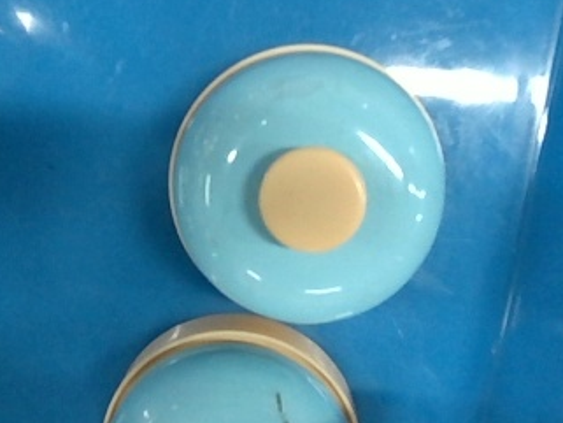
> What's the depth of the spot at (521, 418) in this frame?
162 mm or so.
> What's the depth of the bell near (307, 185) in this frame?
126 mm or so.
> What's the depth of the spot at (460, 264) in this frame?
172 mm or so.
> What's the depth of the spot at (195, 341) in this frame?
164 mm or so.
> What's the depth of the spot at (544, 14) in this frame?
163 mm or so.
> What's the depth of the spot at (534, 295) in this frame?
165 mm or so.
